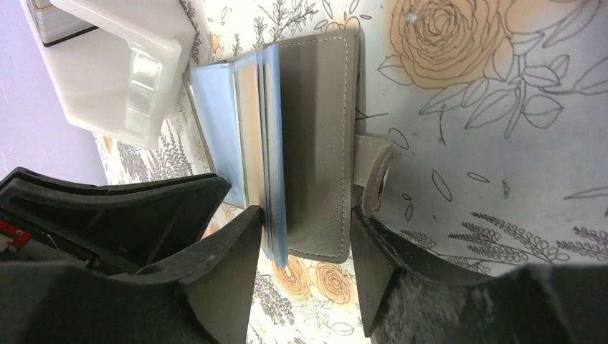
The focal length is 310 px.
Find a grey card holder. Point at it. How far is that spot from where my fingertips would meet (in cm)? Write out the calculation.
Where the fingertips would meet: at (305, 213), depth ≈ 14.9 cm
Grey card holder: at (336, 159), depth ≈ 13.9 cm
Forward = object depth − fingertip depth = 13.9 − 14.9 = -1.0 cm
Right of the fingertips ≈ 1.4 cm
Down from the fingertips ≈ -2.5 cm
Distance = √(forward² + right² + down²) = √((-1.0)² + 1.4² + (-2.5)²) = 3.0 cm
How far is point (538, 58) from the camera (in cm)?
8.6
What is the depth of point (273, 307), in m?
0.24
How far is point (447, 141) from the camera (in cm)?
11.1
